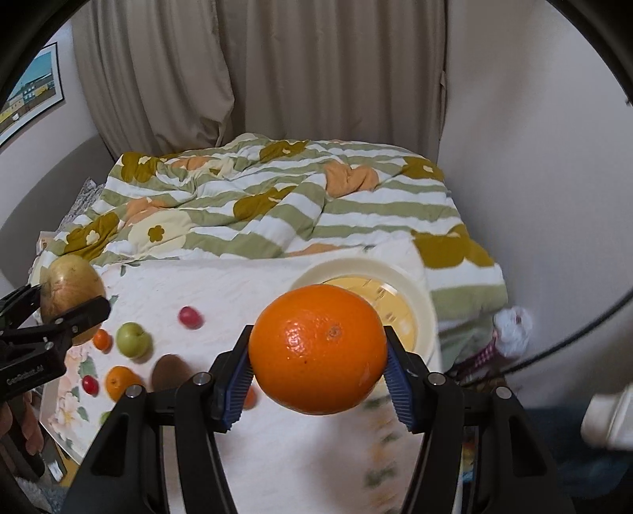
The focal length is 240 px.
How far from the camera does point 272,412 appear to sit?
0.24m

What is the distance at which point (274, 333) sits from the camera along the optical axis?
0.290 feet

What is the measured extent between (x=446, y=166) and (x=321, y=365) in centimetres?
130.2

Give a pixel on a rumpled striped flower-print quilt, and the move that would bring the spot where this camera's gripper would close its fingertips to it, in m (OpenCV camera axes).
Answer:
[277, 206], offset (-0.118, -0.225, 0.562)

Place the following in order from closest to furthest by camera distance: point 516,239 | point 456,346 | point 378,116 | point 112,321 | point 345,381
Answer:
point 345,381, point 112,321, point 456,346, point 516,239, point 378,116

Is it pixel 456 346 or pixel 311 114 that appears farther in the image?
pixel 311 114

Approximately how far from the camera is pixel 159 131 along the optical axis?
40.43 inches

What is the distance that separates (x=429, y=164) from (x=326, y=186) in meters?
0.56

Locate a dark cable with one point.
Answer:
[571, 341]

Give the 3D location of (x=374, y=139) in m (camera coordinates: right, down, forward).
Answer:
(0.334, -0.768, 1.254)

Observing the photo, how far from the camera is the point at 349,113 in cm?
113.0

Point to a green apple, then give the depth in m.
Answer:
(133, 339), 0.258 m

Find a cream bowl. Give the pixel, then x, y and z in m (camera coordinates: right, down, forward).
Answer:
(419, 305), at (0.137, 0.046, 0.302)

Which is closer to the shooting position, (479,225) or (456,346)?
(456,346)

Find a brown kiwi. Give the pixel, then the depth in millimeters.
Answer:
(170, 372), 238 millimeters

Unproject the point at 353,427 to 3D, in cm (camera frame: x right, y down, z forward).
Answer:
(4.1, 17.8, 23.0)

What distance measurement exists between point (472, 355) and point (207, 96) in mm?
1593

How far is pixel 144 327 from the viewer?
31.5cm

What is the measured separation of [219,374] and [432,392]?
74 mm

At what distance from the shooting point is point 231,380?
7.4cm

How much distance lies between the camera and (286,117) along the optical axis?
1.18m

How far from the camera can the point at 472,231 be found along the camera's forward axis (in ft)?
2.88
